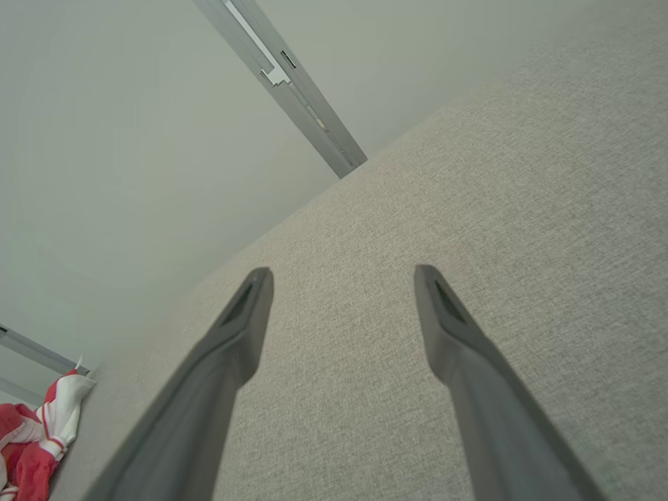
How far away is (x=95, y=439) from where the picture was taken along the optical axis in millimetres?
400

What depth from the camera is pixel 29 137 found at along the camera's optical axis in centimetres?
65.7

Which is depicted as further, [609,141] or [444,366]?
[609,141]

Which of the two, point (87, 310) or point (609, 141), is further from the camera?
point (87, 310)

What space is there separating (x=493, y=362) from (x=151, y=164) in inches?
30.90

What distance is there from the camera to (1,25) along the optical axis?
53.8 cm

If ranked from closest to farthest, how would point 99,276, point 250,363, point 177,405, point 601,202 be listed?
point 177,405 → point 250,363 → point 601,202 → point 99,276

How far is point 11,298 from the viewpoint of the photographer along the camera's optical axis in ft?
2.901

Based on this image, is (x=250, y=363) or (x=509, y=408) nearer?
(x=509, y=408)

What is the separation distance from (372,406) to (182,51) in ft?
2.144

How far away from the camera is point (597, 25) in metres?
0.326

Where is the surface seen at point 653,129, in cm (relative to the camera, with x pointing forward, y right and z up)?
(20.9, 19.2, 7.2)

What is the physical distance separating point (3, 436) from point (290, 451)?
42.6 cm

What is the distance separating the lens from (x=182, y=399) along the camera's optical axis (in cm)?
6.6

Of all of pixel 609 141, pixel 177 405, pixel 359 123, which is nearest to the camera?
pixel 177 405

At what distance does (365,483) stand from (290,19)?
664 millimetres

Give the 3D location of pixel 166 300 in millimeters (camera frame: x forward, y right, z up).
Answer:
(922, -432, -129)

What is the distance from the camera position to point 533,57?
0.362m

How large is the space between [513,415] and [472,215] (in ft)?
0.682

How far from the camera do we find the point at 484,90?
380 millimetres

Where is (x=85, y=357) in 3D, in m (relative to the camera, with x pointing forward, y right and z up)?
(1.024, -0.723, -0.312)

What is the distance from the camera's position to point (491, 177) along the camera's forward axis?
10.52 inches

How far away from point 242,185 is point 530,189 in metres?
0.622
